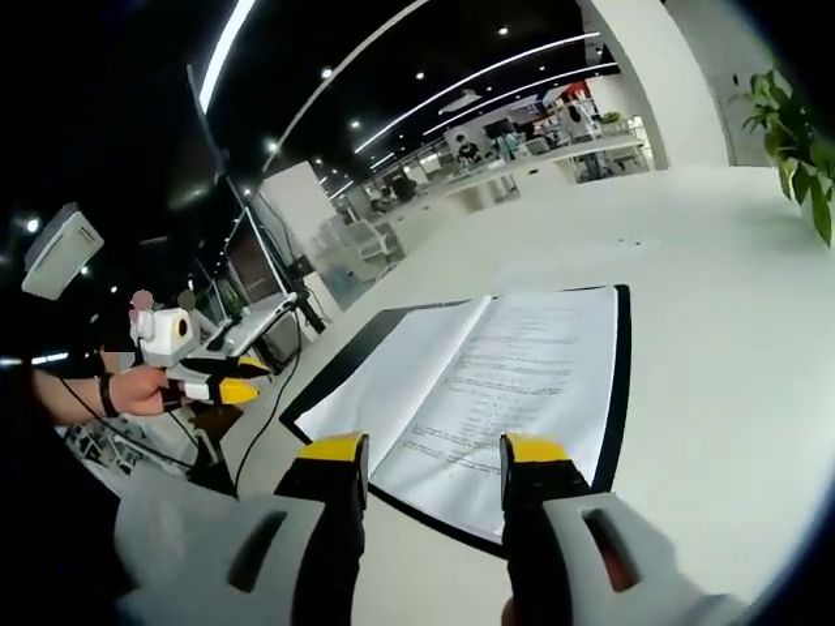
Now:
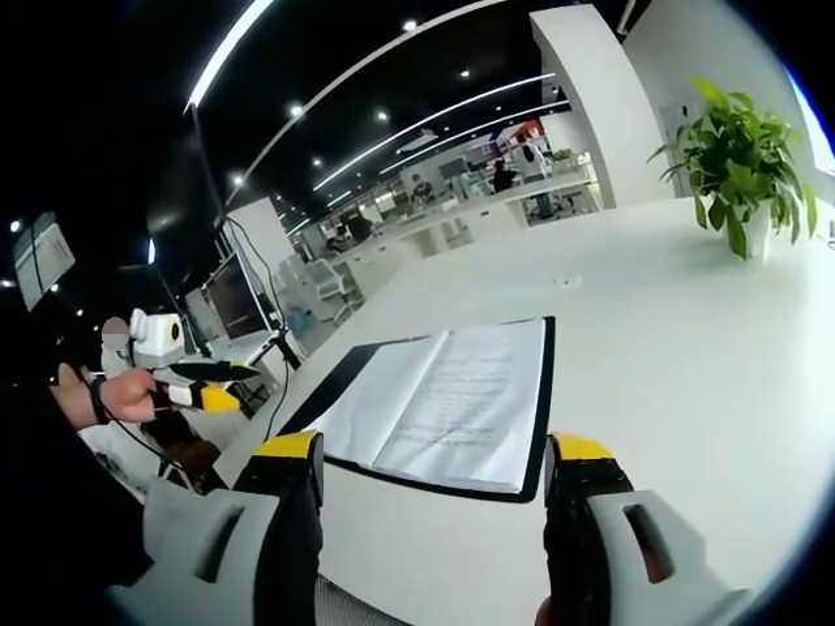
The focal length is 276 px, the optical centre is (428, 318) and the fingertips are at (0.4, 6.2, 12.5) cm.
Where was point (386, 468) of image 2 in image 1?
[387, 486]
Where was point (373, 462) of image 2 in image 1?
[372, 473]
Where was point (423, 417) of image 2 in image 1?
[445, 419]
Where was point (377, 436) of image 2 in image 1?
[382, 437]
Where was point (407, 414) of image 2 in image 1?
[425, 410]
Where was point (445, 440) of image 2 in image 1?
[469, 459]
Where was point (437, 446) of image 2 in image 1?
[457, 468]
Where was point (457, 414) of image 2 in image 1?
[492, 418]
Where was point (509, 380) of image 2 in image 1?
[571, 371]
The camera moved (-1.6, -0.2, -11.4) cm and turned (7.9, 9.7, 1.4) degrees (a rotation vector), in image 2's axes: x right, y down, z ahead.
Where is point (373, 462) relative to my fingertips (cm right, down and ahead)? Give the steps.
In image 1: (372, 473)
Lens distortion: large, but it mostly cancels out here
With the camera's turn undone = (372, 473) rotated by (-7.9, -9.7, -1.4) degrees = (318, 540)
Shift in y = 540 - 462 = 78 px
Pixels from centre = 540 - 318 = 222 px
Depth = (focal length * move down - pixels from centre * move ahead) / shift = (276 * (-0.2) - 222 * (-11.4)) / 78 = (-55.2 - (-2530.8)) / 78 = 2475.6 / 78 = 31.7 cm
Right of the camera ~ -7.0 cm
Down from the camera ~ 18.5 cm
From the fingertips = (right, down, depth) - fingertips = (-7.0, 18.5, 31.7) - (0.4, 6.2, 12.5) = (-7.4, 12.3, 19.2) cm
Between the fingers? no
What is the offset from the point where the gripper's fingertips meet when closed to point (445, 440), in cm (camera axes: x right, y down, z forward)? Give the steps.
In image 1: (469, 459)
Lens distortion: small
With the camera's turn undone = (469, 459) rotated by (-7.9, -9.7, -1.4) degrees = (428, 508)
Shift in y = 508 - 440 = 68 px
Pixels from centre = 508 - 318 = 190 px
Depth = (focal length * move down - pixels from centre * move ahead) / shift = (276 * (-0.2) - 190 * (-11.4)) / 68 = (-55.2 - (-2166)) / 68 = 2110.8 / 68 = 31.0 cm
Right of the camera ~ 2.1 cm
Down from the camera ~ 14.6 cm
From the fingertips = (right, down, depth) - fingertips = (2.1, 14.6, 31.0) - (0.4, 6.2, 12.5) = (1.7, 8.4, 18.5) cm
Between the fingers? no
